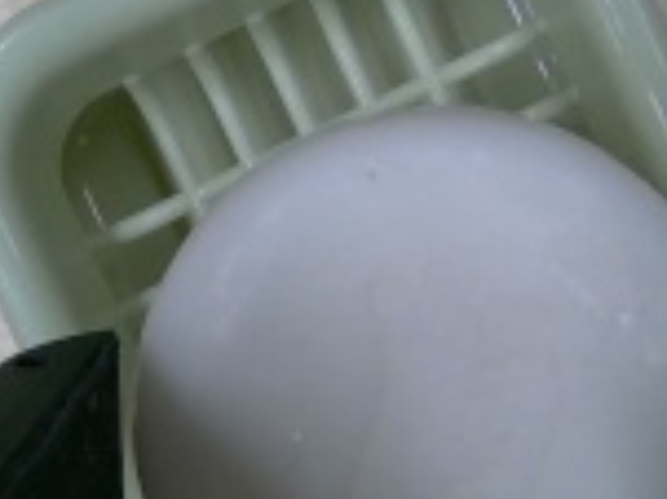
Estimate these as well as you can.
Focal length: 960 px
Please estimate how far pixel (262, 249) lies from the pale green slatted dish seen at (46, 77). Measure in cm.
5.0
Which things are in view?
A rounded whitish object resembling soap, a pale green slatted dish and a black gripper finger.
Compute the depth of pixel (11, 368) in camera coordinates. Measure in cm.
8.7
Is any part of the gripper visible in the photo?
Yes, at the lower left.
Which is nearer to the camera, would you say: pixel (183, 399) or pixel (81, 125)?
pixel (183, 399)
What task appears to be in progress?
Apparently picking up or placing a rounded whitish object at a slatted dish.
Which is farther from the spot the photo was taken from, the round white soap seen at (443, 399) or the pale green slatted dish seen at (46, 77)?
pale green slatted dish
